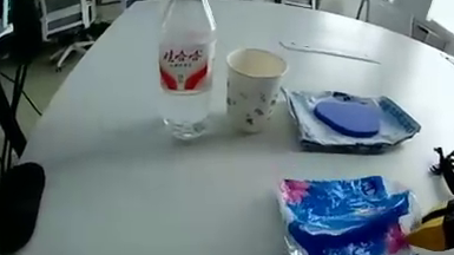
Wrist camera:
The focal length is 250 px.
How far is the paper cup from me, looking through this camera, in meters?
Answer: Approximately 0.235 meters
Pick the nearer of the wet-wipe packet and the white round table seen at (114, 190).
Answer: The white round table
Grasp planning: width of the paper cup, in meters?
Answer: Approximately 0.054 meters
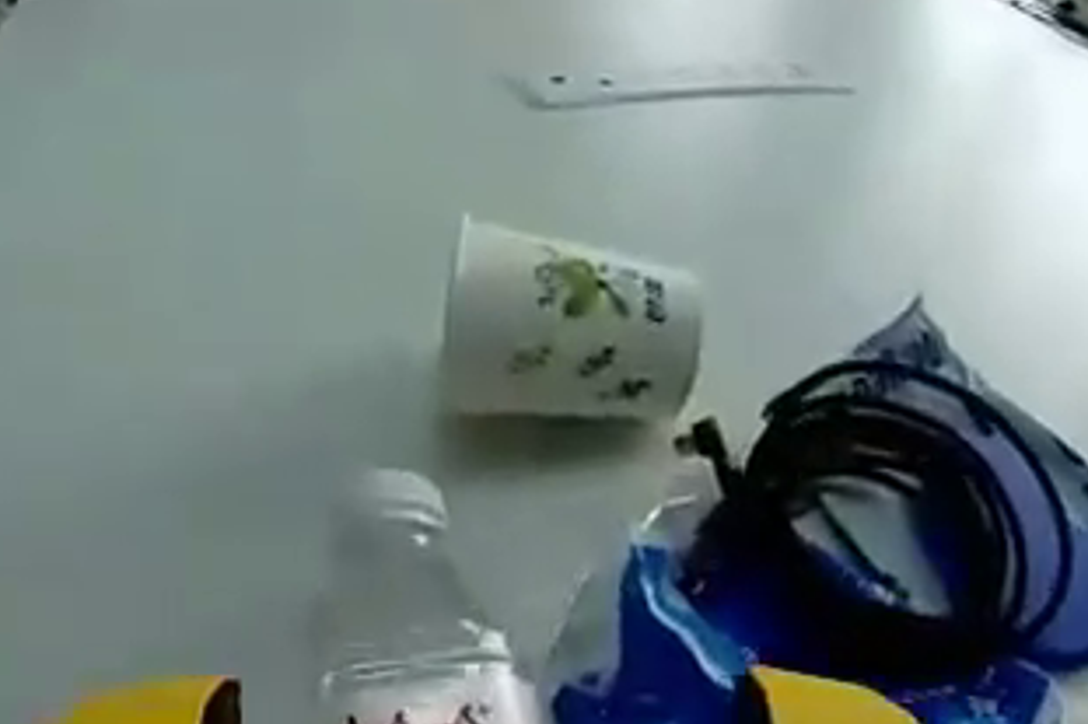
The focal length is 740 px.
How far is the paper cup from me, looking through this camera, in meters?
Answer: Approximately 0.223 meters
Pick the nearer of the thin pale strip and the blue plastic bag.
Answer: The blue plastic bag
